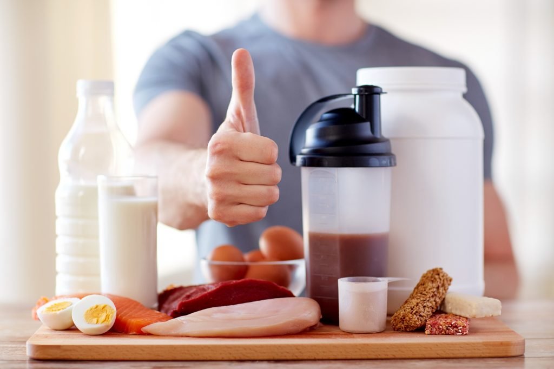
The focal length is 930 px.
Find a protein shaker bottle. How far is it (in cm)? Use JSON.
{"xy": [342, 191], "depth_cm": 88.3}
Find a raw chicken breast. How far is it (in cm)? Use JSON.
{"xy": [245, 319], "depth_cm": 84.5}
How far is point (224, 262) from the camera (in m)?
0.99
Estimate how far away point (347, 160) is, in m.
0.87
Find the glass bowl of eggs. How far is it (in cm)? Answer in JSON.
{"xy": [261, 261], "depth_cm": 99.8}
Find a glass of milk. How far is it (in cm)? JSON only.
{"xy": [129, 236], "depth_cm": 94.0}
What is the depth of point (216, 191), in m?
0.88
